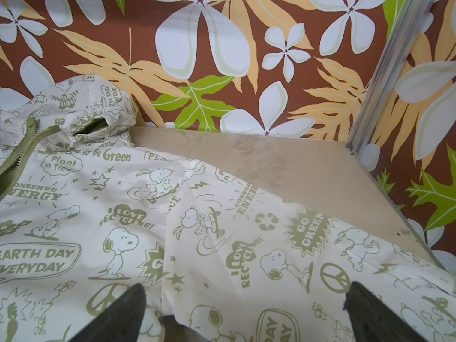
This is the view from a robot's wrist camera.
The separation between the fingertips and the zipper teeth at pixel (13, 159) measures 15.0 in.
